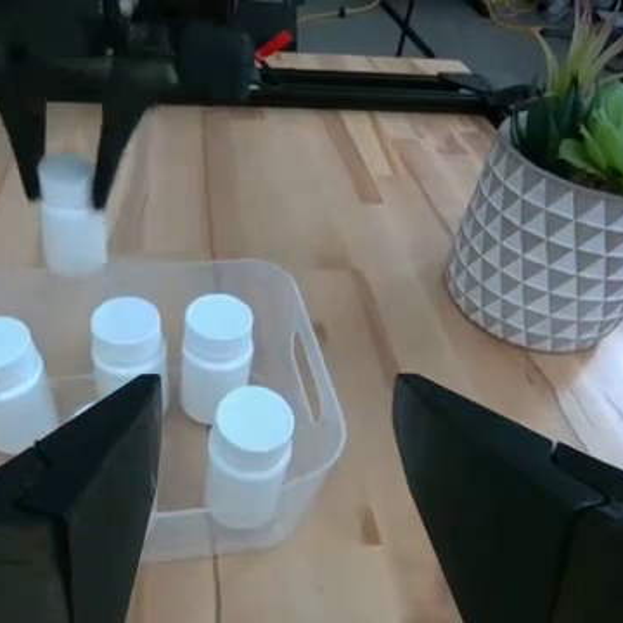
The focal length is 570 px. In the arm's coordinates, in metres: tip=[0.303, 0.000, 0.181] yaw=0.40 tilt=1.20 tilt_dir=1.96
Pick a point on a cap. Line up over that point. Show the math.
Cap: pixel (0, 362)
Where the gripper would land: below the picture
Gap right in the picture: about -0.122 m
Gap up in the picture: about 0.115 m
Picture right, in the arm's axes = (cos(yaw), sin(yaw)) = (cos(0.40), sin(0.40)) = (0.921, 0.389)
Picture up, in the arm's axes = (-sin(yaw), cos(yaw)) = (-0.389, 0.921)
Move = gap right * picture right + gap up * picture up = -0.122 * (0.921, 0.389) + 0.115 * (-0.389, 0.921) = (-0.157, 0.058) m
Goal = tip + move = (0.303, 0.000) + (-0.157, 0.058) = (0.146, 0.058) m
Length of the move = sqrt((-0.157)^2 + 0.058^2) = 0.167 m
Lined up to begin with (within 0.02 m)? 0.167 >= 0.02, so no
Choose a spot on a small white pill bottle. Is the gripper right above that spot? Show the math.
Small white pill bottle: pixel (253, 423)
Where the gripper would land: below the picture
Gap right in the picture: about -0.001 m
Gap up in the picture: about 0.085 m
Picture right, in the arm's axes = (cos(yaw), sin(yaw)) = (cos(0.40), sin(0.40)) = (0.921, 0.389)
Picture up, in the arm's axes = (-sin(yaw), cos(yaw)) = (-0.389, 0.921)
Move = gap right * picture right + gap up * picture up = -0.001 * (0.921, 0.389) + 0.085 * (-0.389, 0.921) = (-0.034, 0.078) m
Goal = tip + move = (0.303, 0.000) + (-0.034, 0.078) = (0.269, 0.078) m
Length of the move = sqrt((-0.034)^2 + 0.078^2) = 0.085 m
Lined up (within 0.02 m)? 0.085 >= 0.02, so no
